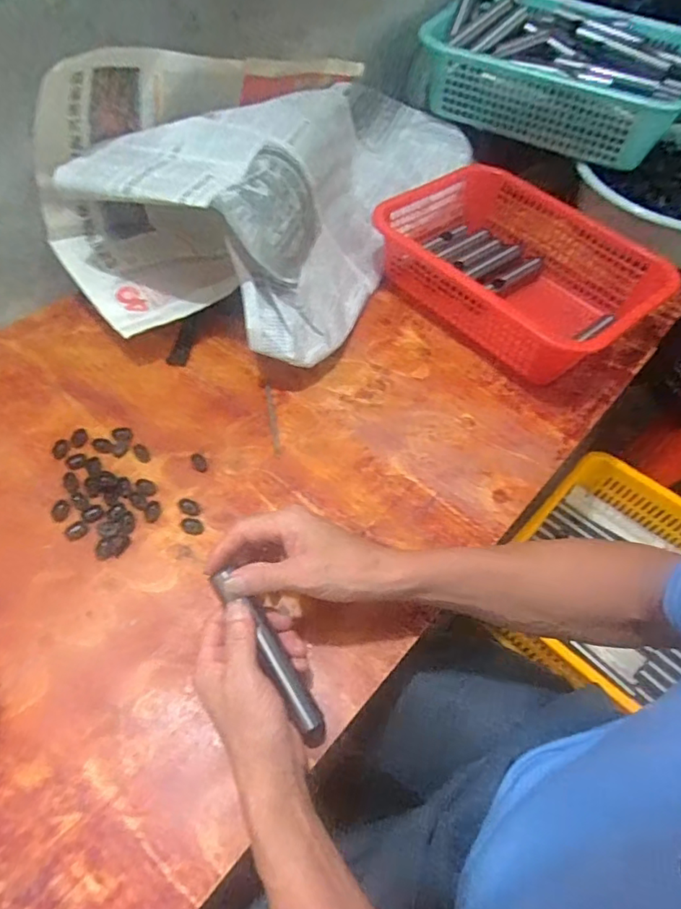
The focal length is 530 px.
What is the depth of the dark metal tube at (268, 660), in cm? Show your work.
Opposite edges: (223, 572), (323, 744)
Real size ≈ 15.5 cm
Apparent size = √((323 − 223)² + (744 − 572)²) = 199 px
Distance from the camera = focal length × real size ÷ apparent size = 530 × 15.5 ÷ 199 = 41.3 cm
